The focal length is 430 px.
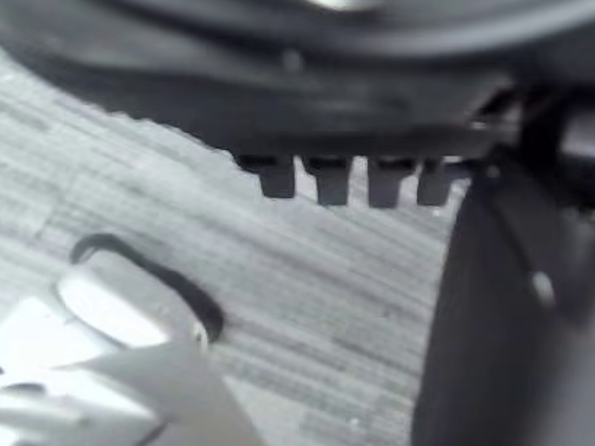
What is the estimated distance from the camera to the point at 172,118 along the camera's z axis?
69 millimetres

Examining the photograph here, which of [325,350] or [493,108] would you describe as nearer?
[493,108]

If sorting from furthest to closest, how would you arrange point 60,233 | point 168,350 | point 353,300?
point 353,300 → point 60,233 → point 168,350

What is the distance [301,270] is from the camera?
59.0 centimetres

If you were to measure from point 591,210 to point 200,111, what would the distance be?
55 millimetres

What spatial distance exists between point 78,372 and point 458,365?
10.7 cm

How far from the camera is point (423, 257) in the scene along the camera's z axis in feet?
2.050

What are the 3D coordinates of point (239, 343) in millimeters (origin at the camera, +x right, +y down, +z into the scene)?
(-72, 156, 576)

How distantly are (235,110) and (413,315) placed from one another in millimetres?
607

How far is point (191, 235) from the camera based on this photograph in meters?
0.565

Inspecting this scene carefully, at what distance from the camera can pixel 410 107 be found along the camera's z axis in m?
0.058

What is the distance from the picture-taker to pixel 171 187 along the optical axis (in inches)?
22.04

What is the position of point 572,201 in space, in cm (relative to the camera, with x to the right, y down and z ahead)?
(3.3, -0.3, 4.9)

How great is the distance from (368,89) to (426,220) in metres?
0.598

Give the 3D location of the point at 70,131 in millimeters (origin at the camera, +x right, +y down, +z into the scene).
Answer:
(-253, -103, 541)

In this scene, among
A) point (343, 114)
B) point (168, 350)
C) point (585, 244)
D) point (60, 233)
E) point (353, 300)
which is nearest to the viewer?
point (585, 244)

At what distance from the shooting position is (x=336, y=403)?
60.1 cm

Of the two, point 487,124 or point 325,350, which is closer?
point 487,124

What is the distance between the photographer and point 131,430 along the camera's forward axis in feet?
0.353

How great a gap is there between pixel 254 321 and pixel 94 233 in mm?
214

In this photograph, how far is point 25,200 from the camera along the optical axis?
53.3 cm

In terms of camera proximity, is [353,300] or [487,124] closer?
[487,124]
